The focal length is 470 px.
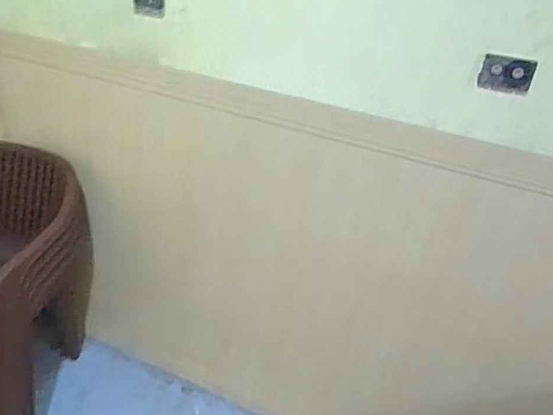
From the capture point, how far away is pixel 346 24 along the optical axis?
3.727 ft

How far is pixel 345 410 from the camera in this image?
169.3 cm

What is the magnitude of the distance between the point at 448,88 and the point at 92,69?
1.04 metres

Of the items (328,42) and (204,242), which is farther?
(204,242)

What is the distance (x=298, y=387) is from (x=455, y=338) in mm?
597

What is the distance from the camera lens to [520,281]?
1.37m

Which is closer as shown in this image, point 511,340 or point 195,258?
point 511,340

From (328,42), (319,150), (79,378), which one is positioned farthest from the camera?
(79,378)

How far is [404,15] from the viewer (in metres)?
1.08

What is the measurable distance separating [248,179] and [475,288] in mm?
740

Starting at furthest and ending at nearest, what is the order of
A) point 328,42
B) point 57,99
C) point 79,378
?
point 79,378, point 57,99, point 328,42

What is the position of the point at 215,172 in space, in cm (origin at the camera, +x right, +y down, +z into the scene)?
(-19.0, -11.0, 145.9)

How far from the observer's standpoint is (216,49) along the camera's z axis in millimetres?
1278

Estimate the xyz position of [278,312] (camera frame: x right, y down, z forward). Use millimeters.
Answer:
(4, 368, 1680)

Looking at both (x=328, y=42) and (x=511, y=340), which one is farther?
(x=511, y=340)

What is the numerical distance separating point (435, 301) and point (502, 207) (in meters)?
0.38

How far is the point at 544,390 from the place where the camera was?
4.755 ft

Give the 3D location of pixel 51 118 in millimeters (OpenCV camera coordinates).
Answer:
(-781, -309, 1587)

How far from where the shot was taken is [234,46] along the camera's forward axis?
4.120ft

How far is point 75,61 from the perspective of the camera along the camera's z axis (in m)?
1.45

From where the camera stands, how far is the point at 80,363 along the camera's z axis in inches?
72.62

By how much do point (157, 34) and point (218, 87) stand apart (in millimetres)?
234

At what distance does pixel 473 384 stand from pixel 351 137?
0.88 meters
